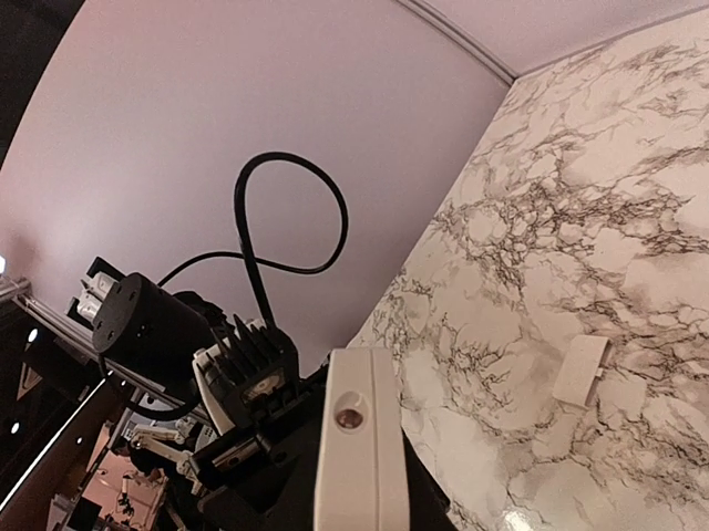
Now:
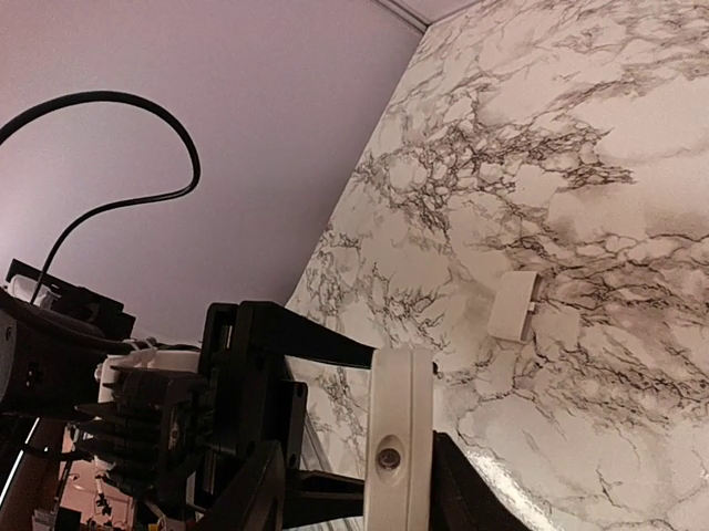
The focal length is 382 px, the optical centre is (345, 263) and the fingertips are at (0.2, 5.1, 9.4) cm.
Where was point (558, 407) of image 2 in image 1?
[613, 476]
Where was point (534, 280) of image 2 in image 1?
[604, 346]
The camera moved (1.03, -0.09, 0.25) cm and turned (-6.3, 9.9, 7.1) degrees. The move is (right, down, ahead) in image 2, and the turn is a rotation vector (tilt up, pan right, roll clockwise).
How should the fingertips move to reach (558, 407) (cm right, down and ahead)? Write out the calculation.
In image 1: (613, 476)
Lens distortion: too large to triangulate
Depth ≈ 21.0 cm
Right of the camera ≈ 13.9 cm
Down from the camera ≈ 9.4 cm
From the fingertips = (right, down, depth) - fingertips = (13.9, 9.4, 21.0) - (0.2, 5.1, 9.4) = (13.7, 4.3, 11.6) cm
If I closed now, would that point be between the fingertips? no
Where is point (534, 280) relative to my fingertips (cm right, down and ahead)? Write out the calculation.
In image 1: (604, 346)
Lens distortion: too large to triangulate
Depth ≈ 26.0 cm
Right of the camera ≈ 14.0 cm
Down from the camera ≈ 1.3 cm
From the fingertips = (right, down, depth) - fingertips = (14.0, 1.3, 26.0) - (0.2, 5.1, 9.4) = (13.8, -3.8, 16.6) cm
If I closed now, would that point be between the fingertips? no
